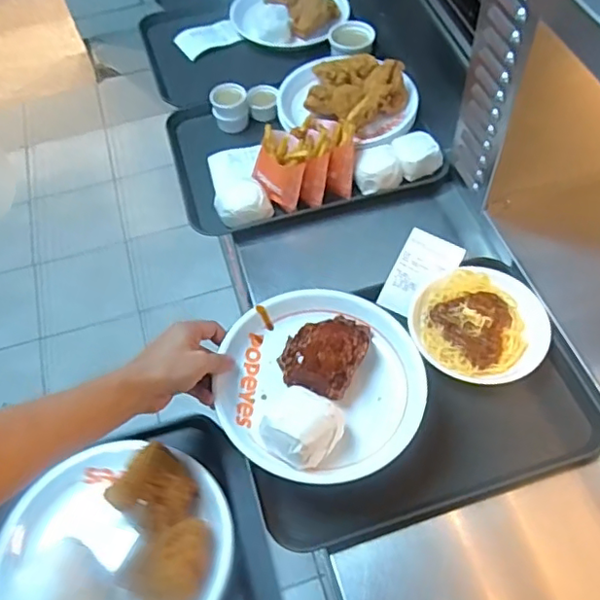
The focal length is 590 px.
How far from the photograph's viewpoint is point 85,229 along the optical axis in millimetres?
1940

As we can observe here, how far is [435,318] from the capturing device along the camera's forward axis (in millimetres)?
742

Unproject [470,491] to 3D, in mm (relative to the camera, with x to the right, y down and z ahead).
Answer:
(191, 215, 645)

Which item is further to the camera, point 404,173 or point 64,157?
point 64,157

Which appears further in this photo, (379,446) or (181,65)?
(181,65)

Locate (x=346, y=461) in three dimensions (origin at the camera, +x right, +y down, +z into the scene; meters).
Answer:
(0.048, 0.166, 0.594)

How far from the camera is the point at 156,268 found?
183.1cm

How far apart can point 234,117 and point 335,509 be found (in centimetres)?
64.8

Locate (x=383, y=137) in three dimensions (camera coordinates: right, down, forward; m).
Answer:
(0.130, -0.251, 0.916)

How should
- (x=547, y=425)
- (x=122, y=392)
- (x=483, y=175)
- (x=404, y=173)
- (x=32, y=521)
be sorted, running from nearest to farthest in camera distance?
(x=122, y=392) → (x=32, y=521) → (x=547, y=425) → (x=483, y=175) → (x=404, y=173)

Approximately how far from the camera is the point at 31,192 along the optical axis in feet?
6.73

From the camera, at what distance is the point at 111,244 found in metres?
1.91

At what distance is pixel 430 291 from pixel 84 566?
1.649ft

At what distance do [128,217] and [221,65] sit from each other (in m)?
0.96

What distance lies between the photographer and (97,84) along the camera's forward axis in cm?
236.4

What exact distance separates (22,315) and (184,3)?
1.04 meters

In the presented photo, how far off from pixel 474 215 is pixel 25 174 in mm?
1761

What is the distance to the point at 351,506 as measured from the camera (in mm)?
646

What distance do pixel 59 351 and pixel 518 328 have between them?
137.7 cm

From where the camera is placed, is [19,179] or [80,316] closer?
[80,316]

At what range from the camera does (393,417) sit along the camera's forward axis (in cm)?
61.2

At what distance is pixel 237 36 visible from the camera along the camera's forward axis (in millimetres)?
1118

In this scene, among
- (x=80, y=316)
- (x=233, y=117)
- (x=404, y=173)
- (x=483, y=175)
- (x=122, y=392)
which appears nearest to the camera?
(x=122, y=392)
